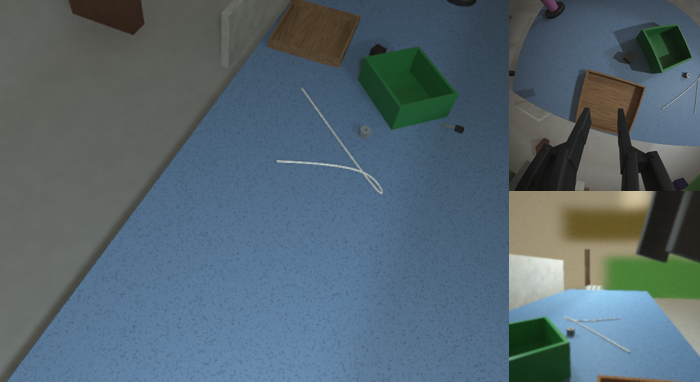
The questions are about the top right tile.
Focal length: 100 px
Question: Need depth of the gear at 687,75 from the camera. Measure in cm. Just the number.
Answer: 27.0

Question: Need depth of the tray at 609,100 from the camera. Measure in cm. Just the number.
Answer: 30.7

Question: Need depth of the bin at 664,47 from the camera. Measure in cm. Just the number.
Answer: 27.1

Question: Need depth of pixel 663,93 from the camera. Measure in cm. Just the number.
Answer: 30.1

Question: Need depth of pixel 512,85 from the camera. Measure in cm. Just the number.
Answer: 113.1

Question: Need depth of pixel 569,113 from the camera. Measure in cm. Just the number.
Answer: 32.1

